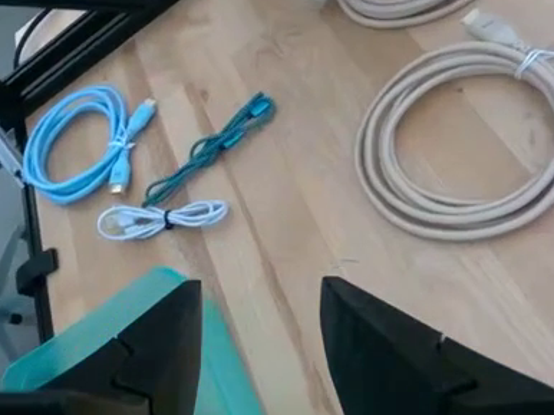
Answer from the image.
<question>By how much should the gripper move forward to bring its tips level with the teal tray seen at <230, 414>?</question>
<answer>16.8 centimetres ahead.</answer>
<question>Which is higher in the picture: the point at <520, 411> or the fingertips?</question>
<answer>In the picture, the fingertips appear higher than the point at <520, 411>.</answer>
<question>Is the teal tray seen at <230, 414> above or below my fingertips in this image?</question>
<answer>The teal tray seen at <230, 414> appears below the fingertips in the image.</answer>
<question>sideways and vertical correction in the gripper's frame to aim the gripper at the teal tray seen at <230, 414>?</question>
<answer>Go 0.1 centimetres to the right and 19.6 centimetres down.</answer>
